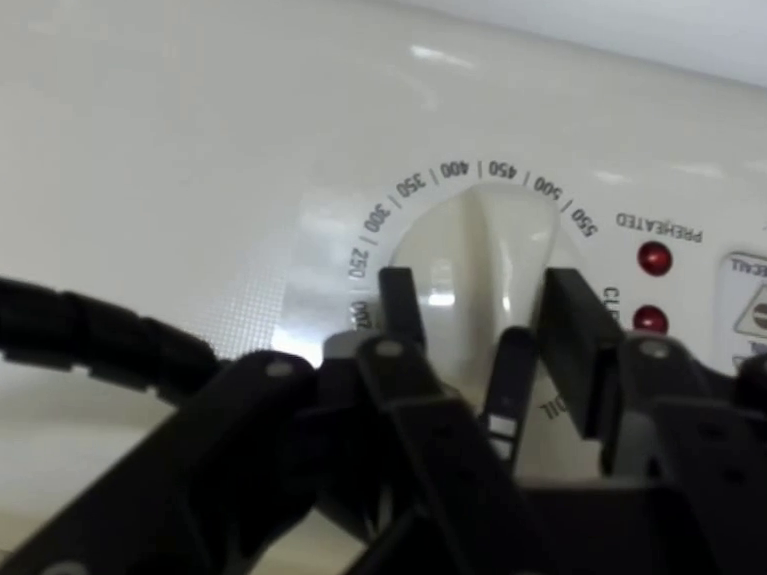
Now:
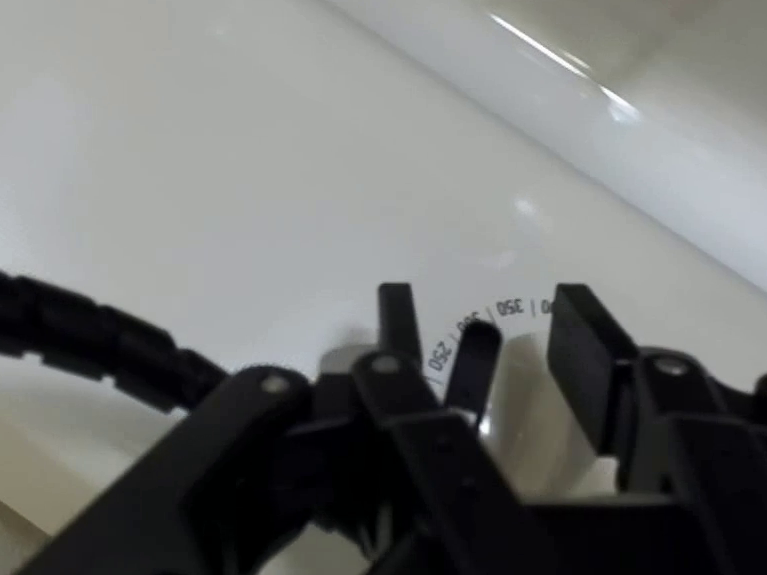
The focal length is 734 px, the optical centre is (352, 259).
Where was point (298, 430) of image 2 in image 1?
on the gripper
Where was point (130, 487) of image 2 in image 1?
on the gripper
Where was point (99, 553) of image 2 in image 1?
on the gripper
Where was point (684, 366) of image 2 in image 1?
on the gripper
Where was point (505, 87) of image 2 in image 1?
out of view
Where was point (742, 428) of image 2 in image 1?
on the gripper
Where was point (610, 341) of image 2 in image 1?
on the gripper
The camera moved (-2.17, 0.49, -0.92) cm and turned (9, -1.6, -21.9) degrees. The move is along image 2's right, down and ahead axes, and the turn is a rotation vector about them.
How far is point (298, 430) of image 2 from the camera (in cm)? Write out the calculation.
Match in image 1: it moves with the camera, so can't triangulate
Estimated depth ≈ 11.6 cm
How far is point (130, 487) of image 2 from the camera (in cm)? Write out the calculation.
Match in image 1: it moves with the camera, so can't triangulate
Estimated depth ≈ 9.5 cm
